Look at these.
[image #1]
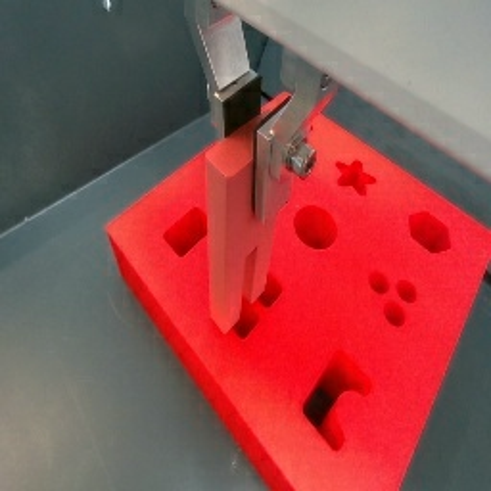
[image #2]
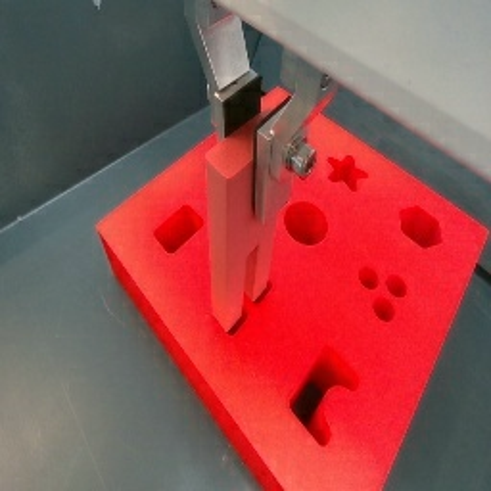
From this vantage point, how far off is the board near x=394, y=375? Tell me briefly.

I'd estimate 18 centimetres.

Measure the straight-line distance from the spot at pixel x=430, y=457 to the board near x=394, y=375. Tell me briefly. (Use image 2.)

Approximately 7 centimetres.

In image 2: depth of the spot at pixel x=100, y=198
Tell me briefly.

Looks like 32 centimetres.

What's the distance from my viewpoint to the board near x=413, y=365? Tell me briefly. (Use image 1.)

Depth: 19 centimetres.

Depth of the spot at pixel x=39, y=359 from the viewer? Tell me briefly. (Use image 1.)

Depth: 23 centimetres.

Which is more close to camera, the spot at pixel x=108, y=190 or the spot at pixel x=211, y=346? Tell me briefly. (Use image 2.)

Closer: the spot at pixel x=211, y=346

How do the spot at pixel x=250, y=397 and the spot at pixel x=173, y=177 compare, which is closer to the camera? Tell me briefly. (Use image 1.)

The spot at pixel x=250, y=397 sits closer.

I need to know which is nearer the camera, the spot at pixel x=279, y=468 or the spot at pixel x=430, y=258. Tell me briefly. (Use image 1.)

The spot at pixel x=279, y=468, it seems.

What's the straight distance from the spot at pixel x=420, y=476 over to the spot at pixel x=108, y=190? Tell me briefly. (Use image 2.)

33 centimetres

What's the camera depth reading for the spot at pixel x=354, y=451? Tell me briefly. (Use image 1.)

It's roughly 16 centimetres from the lens.

